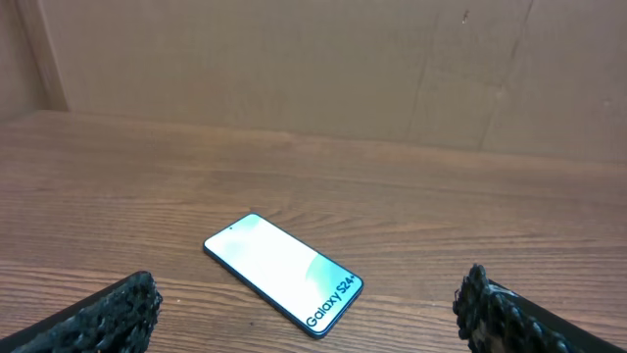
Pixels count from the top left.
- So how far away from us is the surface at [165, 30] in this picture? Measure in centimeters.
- 55.1 centimeters
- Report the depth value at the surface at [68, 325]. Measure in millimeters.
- 63 millimeters
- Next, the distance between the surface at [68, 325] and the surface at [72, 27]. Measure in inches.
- 27.1 inches
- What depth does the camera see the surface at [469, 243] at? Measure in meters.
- 0.377 meters
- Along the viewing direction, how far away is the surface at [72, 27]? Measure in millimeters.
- 556 millimeters
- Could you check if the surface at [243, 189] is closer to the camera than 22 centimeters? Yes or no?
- no
